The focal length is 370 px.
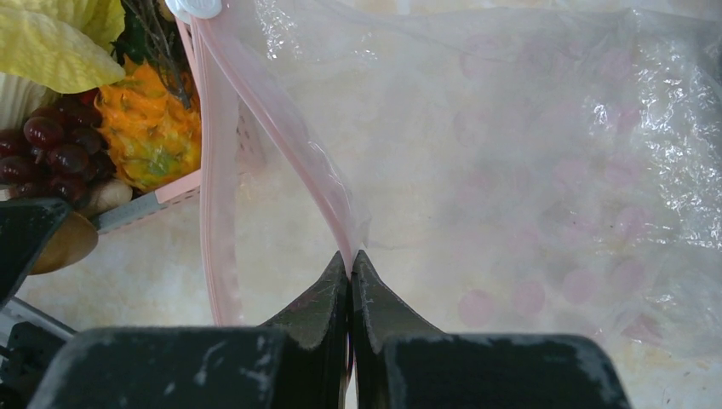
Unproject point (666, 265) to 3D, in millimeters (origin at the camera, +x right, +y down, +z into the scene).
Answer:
(220, 42, 262)

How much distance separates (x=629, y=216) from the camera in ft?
0.881

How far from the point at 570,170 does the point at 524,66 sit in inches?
3.49

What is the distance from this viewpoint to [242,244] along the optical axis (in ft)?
1.140

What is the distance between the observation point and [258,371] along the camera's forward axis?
0.102ft

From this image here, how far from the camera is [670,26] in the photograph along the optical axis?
263 millimetres

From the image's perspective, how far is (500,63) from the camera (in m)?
0.292

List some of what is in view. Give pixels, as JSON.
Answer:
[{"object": "pale-pink zipper strip", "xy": [281, 128]}, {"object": "clear crinkly plastic bag", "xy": [553, 170]}]

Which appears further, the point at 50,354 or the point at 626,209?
the point at 50,354

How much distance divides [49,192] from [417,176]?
10.47 inches

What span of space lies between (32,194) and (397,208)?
26.0cm

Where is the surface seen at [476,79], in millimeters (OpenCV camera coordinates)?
(93, -103, 297)

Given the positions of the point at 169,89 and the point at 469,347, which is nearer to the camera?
the point at 469,347

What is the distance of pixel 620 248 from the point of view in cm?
27.0

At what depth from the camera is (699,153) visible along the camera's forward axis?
258 millimetres

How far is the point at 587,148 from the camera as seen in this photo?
27.6 centimetres

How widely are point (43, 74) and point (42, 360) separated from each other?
34.4 cm

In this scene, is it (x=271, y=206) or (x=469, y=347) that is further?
(x=271, y=206)
